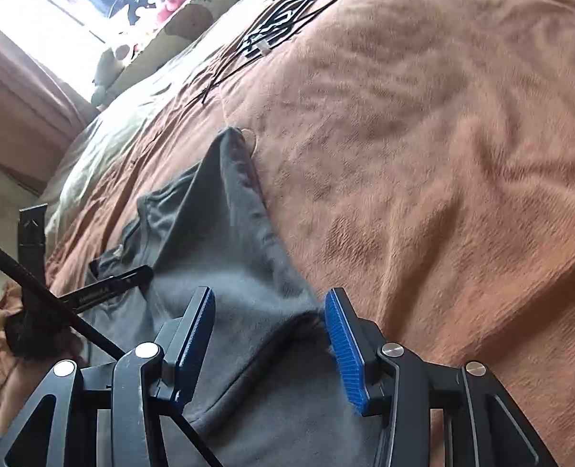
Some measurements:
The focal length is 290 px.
**I want to know how far the spot at (492, 57) is from the camera. Report lengths in millimeters.**
It's about 139mm away.

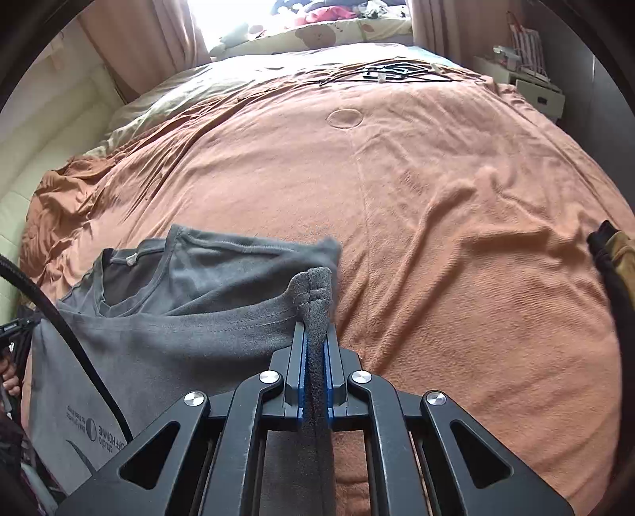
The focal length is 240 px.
**I want to know how far the spot at (500, 251) is from the camera. Report lengths in millimeters.**
It's about 148mm away.

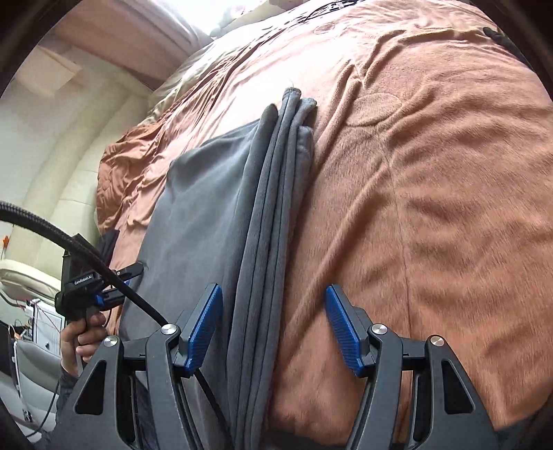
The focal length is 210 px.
**I want to know how far the spot at (283, 240) is from the camera. Report lengths in millimeters.**
It's about 137mm away.

